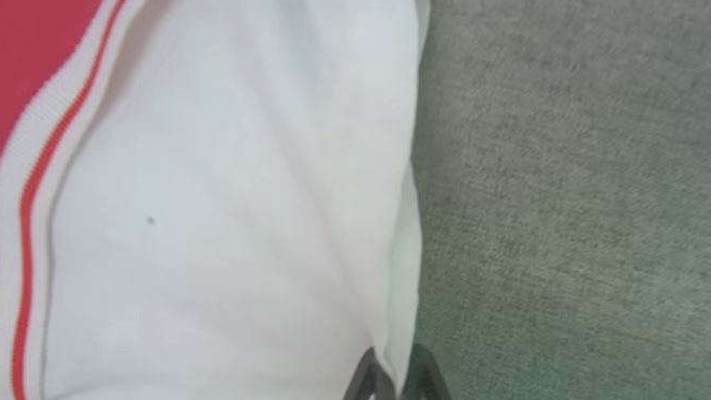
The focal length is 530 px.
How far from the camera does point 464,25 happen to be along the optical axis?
136 millimetres

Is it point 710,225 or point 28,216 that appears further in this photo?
point 28,216

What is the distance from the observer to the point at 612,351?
115 mm

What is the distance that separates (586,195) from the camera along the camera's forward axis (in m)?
0.122

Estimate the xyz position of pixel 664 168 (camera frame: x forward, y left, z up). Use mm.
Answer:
(119, -70, 7)

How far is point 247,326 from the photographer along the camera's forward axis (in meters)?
0.128

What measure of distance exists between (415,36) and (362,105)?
0.020 m

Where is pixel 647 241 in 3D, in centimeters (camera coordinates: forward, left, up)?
(11.7, -6.6, -0.9)

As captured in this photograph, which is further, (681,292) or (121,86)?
(121,86)

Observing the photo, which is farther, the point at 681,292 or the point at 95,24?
the point at 95,24

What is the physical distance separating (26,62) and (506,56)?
12.8 centimetres

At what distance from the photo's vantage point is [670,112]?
121mm

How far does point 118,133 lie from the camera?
0.145 metres

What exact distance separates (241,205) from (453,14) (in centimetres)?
7.0

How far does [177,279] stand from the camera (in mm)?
135

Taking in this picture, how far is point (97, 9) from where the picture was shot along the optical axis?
148 mm

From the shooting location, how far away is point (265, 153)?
131 mm

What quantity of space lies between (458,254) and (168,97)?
0.083 m

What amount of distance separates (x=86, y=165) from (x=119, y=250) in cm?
2.4

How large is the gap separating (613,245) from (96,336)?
13.2 centimetres

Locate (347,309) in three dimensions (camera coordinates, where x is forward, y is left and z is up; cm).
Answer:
(12.1, 0.2, -2.5)
